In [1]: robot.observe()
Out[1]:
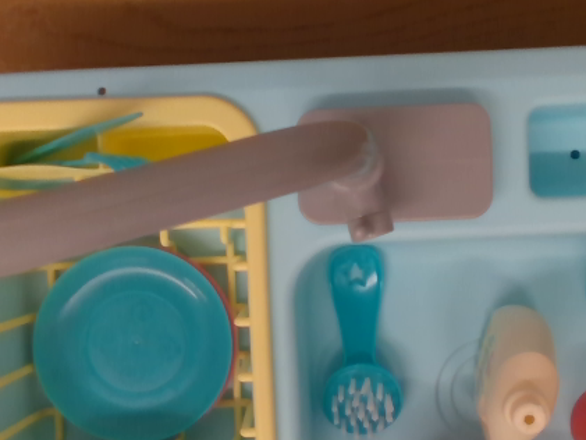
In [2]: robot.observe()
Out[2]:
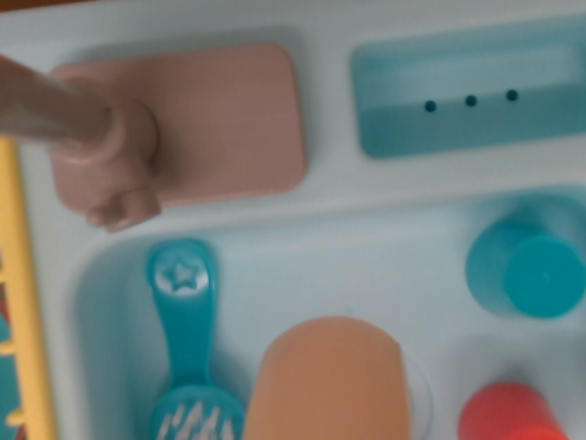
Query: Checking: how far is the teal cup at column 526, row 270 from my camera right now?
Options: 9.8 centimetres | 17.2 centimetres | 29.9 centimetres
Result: 29.9 centimetres
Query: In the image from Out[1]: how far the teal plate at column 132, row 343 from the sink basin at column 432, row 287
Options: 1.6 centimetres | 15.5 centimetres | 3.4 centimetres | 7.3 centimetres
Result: 15.5 centimetres
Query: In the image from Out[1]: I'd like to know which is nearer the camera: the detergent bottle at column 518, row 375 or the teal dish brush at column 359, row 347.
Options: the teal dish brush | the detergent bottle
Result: the detergent bottle
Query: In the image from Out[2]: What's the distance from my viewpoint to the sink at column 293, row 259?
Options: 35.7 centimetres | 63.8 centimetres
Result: 35.7 centimetres
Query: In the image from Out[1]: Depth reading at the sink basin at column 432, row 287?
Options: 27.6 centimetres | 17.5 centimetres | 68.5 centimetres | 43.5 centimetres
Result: 43.5 centimetres
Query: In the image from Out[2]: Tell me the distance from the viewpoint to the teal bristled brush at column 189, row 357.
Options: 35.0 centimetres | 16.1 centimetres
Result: 35.0 centimetres
